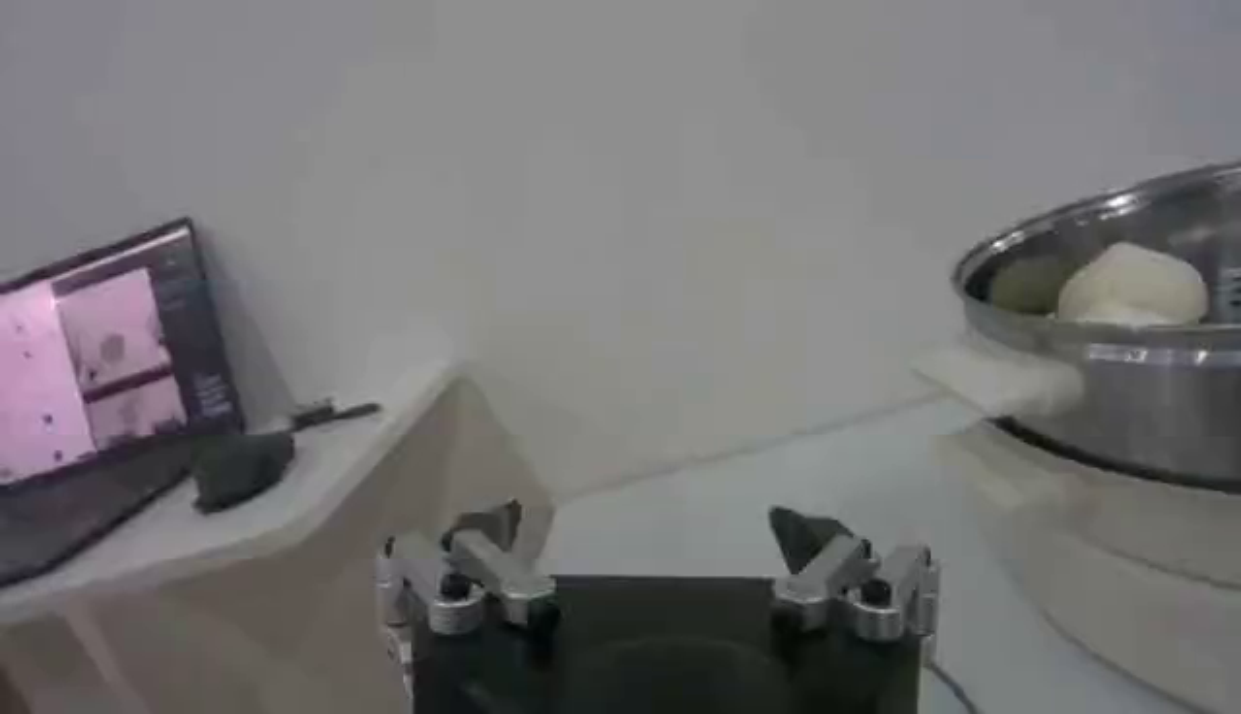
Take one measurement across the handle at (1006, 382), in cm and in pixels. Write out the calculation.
Actual span ≈ 8.5 cm
Endpoints: (920, 355), (1073, 404)
Apparent span = √((1073 − 920)² + (404 − 355)²) = 161 px
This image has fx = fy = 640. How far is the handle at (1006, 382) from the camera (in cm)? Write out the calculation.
Distance = focal length × actual span ÷ apparent span = 640 × 8.5 ÷ 161 = 33.8 cm
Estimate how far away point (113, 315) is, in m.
0.749
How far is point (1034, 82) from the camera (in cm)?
61.0
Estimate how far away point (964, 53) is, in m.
0.609
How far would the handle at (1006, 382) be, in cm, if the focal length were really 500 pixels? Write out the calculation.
Distance = focal length × actual span ÷ apparent span = 500 × 8.5 ÷ 161 = 26.4 cm
